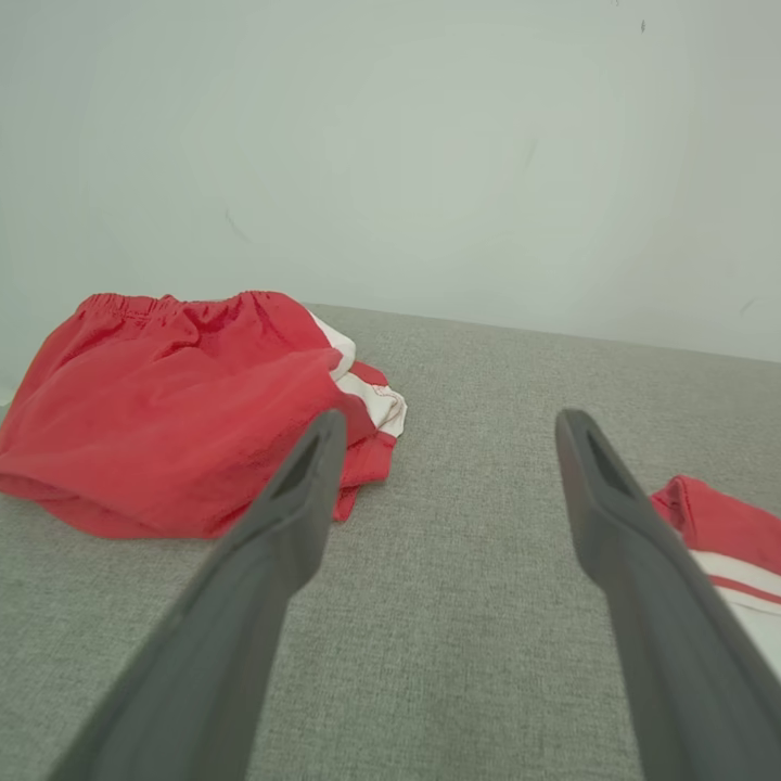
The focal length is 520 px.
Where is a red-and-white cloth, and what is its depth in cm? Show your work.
Location: (176, 388)
Edge pixels: (6, 417), (405, 412)
Size in pixels = sqrt((405 - 6)**2 + (417 - 412)**2) = 399 px
Actual size ~ 21.1 cm
Depth = focal length * actual size / size in pixels = 520 * 21.1 / 399 = 27.5 cm
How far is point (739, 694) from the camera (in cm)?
5.8
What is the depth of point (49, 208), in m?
0.581
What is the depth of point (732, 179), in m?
0.509
